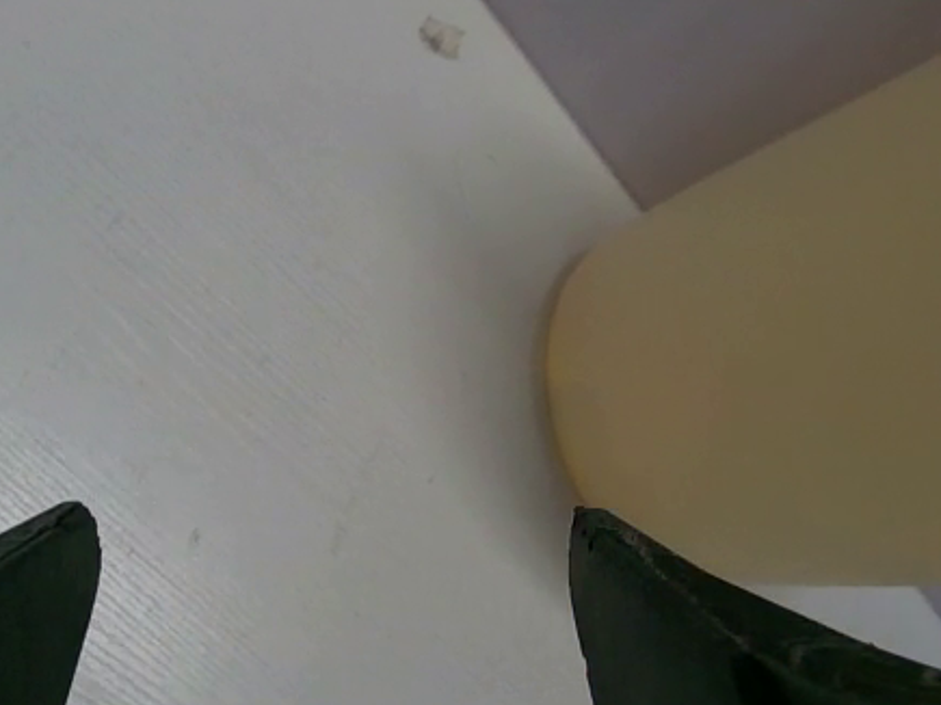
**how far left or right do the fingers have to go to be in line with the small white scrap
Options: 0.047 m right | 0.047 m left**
0.047 m right

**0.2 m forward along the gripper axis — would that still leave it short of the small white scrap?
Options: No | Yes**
Yes

